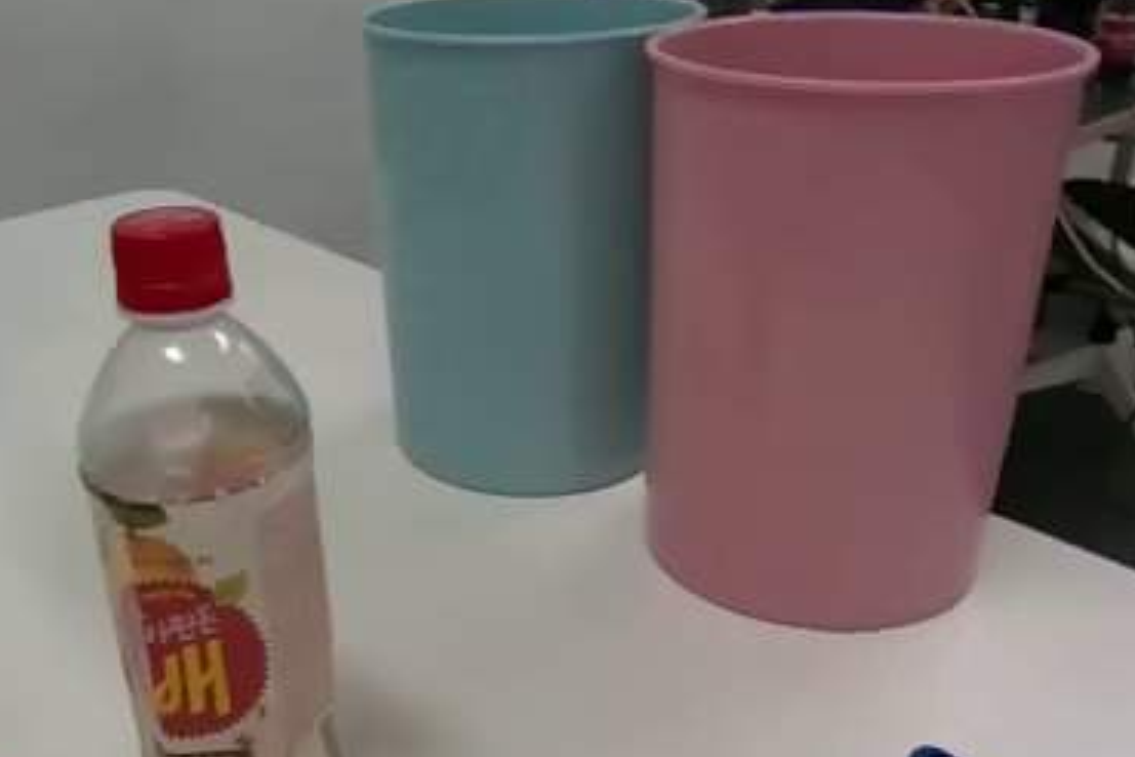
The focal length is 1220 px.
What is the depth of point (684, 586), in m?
0.531
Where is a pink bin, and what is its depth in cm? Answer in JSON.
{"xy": [862, 309], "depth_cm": 43.1}
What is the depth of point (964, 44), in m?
0.506
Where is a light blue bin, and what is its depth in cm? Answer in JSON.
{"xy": [512, 229], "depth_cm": 54.0}
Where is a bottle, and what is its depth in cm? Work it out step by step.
Location: (207, 564)
Opposite edges: (99, 550), (319, 528)
Apparent size = √((319 − 99)² + (550 − 528)²) = 221 px
Real size ≈ 6.4 cm
Depth = focal length × real size ÷ apparent size = 1220 × 6.4 ÷ 221 = 35.3 cm
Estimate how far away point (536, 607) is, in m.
0.520
